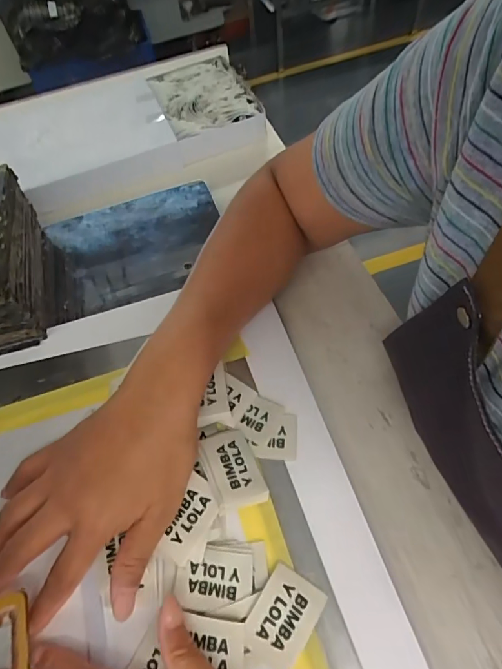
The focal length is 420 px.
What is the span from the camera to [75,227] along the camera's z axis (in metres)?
0.450

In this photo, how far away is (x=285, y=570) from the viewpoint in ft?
0.901

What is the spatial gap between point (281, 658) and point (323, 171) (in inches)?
12.32

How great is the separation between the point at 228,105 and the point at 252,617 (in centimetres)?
52.6

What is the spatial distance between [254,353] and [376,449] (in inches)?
4.72

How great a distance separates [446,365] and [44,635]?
0.291 m

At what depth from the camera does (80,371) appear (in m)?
0.360

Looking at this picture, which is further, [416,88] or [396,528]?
[396,528]

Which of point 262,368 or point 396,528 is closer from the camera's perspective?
point 396,528

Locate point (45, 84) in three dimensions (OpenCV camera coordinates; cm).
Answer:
(-102.1, -124.3, 199.7)

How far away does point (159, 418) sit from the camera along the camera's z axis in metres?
0.263

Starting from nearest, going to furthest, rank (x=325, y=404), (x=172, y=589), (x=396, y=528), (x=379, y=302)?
(x=172, y=589), (x=396, y=528), (x=325, y=404), (x=379, y=302)

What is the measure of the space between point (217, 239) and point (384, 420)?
194 mm

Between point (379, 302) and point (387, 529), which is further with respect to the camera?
point (379, 302)

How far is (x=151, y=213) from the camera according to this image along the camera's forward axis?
455mm

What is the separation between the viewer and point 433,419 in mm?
267

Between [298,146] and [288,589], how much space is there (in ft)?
1.074

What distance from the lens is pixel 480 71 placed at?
211 millimetres

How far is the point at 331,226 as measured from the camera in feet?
1.194

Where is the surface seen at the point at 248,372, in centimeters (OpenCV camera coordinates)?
(-0.2, 3.0, 34.8)

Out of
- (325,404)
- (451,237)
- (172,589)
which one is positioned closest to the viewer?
(451,237)

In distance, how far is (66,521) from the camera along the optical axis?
25.8 cm

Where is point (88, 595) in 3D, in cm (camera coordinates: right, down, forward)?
(-10.4, 16.6, 27.4)
